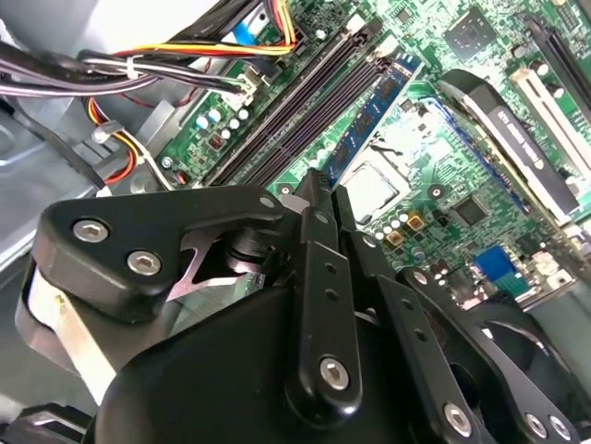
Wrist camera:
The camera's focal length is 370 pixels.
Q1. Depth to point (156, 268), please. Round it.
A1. 7 cm

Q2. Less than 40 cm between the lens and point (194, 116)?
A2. yes

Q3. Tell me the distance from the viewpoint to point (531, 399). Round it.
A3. 9 cm

